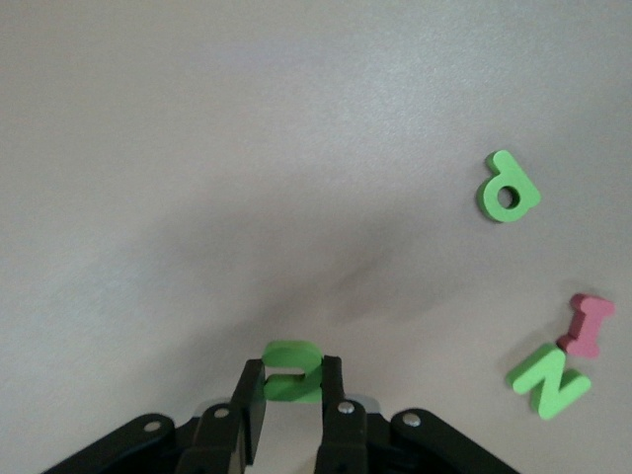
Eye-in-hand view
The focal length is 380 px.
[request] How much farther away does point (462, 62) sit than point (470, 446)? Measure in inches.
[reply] 3.2 inches.
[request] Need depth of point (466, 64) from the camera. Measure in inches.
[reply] 7.1 inches.
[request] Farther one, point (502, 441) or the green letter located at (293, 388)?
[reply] Point (502, 441).
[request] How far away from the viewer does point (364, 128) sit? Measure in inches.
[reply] 7.3 inches.
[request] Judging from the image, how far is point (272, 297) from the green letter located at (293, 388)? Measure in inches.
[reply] 2.4 inches.
